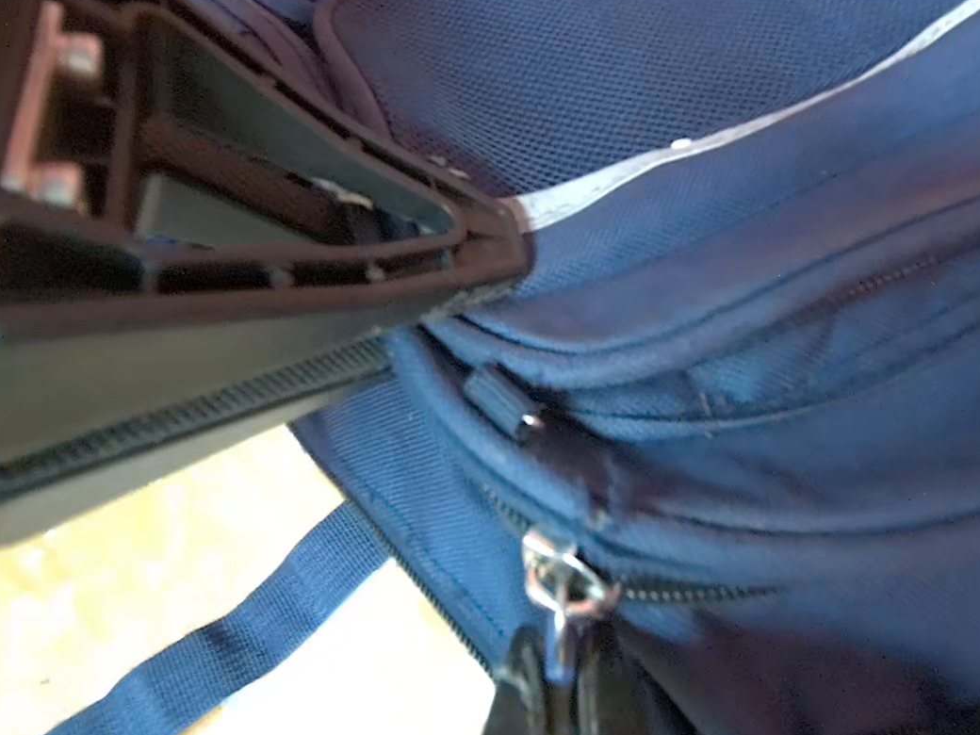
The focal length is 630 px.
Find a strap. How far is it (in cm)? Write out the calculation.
Position in the image: (179, 686)
Opposite edges: (138, 666), (186, 728)
Size in the image = sqrt((186 - 138)^2 + (728 - 666)^2) = 78 px
True size: about 2.5 cm
Distance from the camera = focal length * true size / size in the image = 630 * 2.5 / 78 = 20.2 cm
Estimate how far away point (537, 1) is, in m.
0.172
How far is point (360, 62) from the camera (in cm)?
16.1
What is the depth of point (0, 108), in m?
0.068
